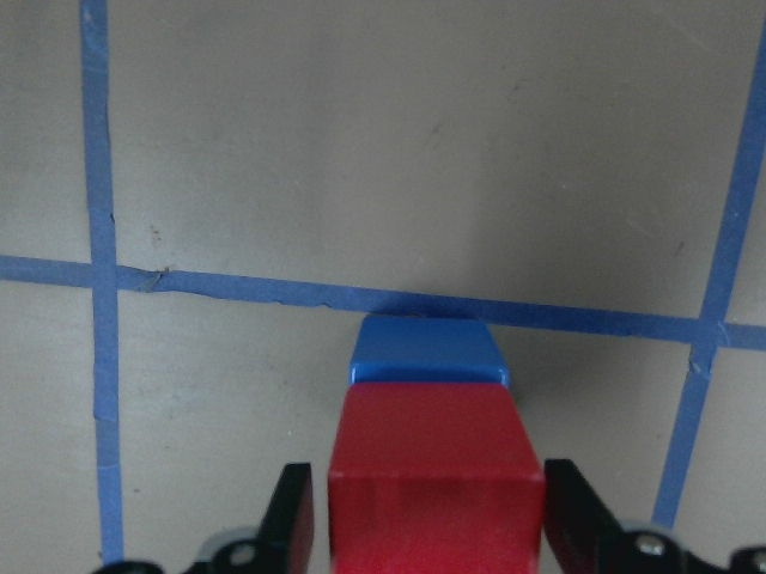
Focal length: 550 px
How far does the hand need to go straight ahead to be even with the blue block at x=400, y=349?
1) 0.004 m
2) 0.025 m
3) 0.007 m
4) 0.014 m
2
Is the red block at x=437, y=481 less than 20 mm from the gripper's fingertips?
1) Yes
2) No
2
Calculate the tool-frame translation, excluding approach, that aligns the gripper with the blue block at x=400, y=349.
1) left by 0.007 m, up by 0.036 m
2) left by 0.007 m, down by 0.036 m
1
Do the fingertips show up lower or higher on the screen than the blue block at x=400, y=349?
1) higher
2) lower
2
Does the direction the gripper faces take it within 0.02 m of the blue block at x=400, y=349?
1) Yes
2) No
2
